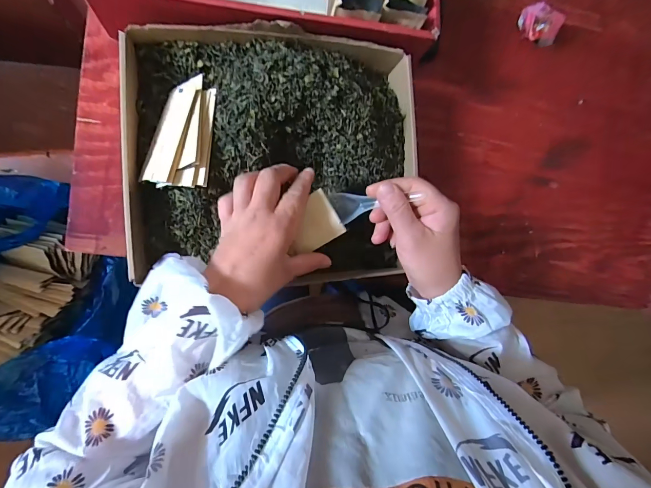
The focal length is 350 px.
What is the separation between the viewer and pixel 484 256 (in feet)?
1.77

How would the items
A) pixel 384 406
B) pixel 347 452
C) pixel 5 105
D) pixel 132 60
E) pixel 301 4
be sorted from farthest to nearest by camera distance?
pixel 5 105 → pixel 301 4 → pixel 132 60 → pixel 384 406 → pixel 347 452

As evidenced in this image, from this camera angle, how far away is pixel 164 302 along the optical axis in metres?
0.30

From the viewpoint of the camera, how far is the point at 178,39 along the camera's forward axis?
0.38 metres

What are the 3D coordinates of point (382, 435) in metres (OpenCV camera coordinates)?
(0.038, 0.128, 0.231)

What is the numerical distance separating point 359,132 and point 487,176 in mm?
259

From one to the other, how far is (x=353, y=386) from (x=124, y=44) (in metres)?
0.40

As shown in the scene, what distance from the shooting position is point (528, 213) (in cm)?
57.0

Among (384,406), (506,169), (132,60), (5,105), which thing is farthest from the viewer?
(5,105)

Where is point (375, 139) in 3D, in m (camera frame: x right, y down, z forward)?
(0.058, -0.122, 0.406)

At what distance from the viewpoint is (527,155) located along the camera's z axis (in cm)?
54.5

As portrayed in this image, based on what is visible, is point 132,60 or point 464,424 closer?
point 464,424

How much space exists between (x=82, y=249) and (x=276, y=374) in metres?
0.31

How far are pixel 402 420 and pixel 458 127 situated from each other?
457 mm

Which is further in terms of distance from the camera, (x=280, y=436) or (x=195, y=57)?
(x=195, y=57)

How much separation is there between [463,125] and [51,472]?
61.7cm

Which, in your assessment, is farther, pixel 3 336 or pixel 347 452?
pixel 3 336

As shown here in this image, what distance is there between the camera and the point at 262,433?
222mm

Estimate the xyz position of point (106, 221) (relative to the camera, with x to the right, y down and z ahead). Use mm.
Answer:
(-269, -27, 417)

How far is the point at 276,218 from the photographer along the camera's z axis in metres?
0.31

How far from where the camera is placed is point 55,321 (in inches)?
19.58

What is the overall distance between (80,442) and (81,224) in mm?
256

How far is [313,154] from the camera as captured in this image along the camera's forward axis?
418mm
